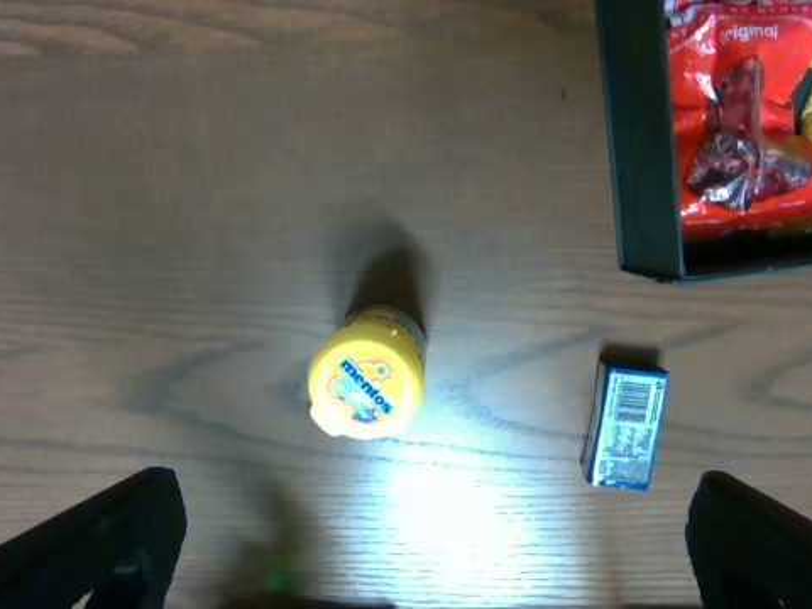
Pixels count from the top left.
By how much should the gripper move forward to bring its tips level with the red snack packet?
8.4in
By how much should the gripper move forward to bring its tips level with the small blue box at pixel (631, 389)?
8.0in
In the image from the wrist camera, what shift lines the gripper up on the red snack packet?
right: 6.8in / up: 0.2in
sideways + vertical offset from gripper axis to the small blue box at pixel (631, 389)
right: 4.8in / down: 4.7in
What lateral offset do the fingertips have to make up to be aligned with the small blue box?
right: 4.8in
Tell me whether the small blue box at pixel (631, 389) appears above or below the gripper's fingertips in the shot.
above
